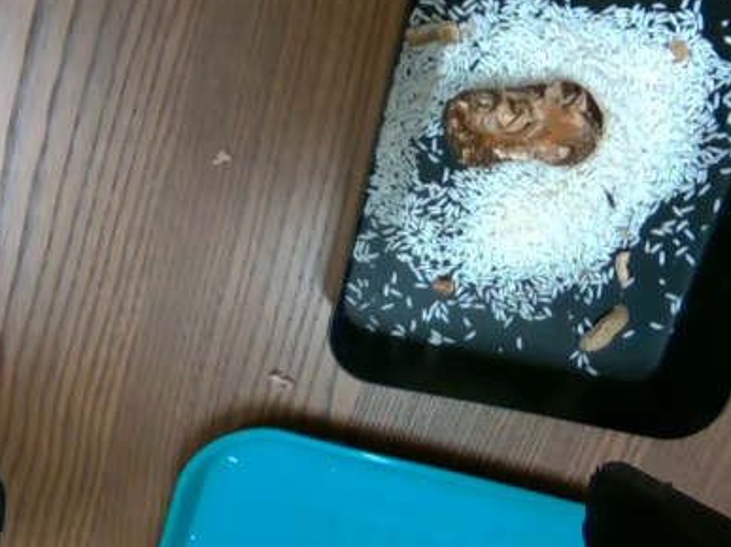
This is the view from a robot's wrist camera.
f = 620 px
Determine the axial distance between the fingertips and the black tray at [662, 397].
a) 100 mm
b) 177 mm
b
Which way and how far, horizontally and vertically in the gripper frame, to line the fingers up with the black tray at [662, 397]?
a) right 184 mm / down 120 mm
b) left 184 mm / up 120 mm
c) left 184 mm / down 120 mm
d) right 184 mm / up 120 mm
a
